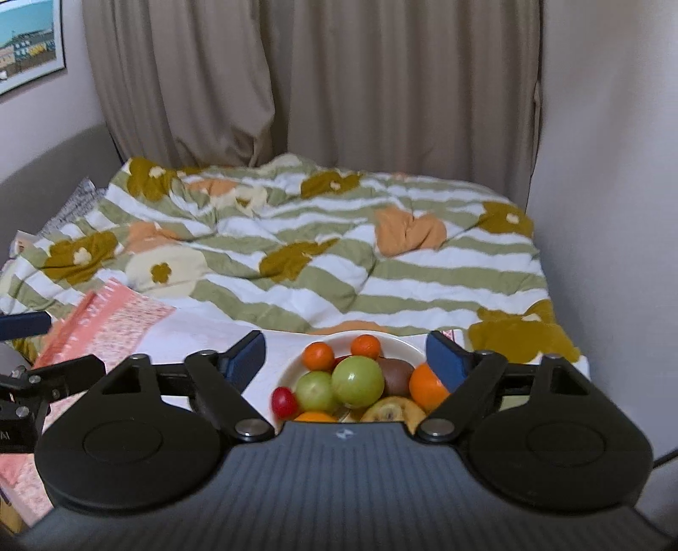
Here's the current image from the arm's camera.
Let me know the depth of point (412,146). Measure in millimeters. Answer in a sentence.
From where the picture was taken, point (412,146) is about 1290 millimeters away.
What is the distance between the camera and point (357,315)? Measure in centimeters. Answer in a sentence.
The z-distance from the camera to point (357,315) is 69.7 centimeters.
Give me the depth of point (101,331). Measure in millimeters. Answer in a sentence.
The camera sees point (101,331) at a depth of 425 millimeters.
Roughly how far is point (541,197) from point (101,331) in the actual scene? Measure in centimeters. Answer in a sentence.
distance from point (541,197) to point (101,331) is roughly 138.1 centimeters
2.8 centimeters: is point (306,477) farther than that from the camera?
Yep
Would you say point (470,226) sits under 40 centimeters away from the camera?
Nope
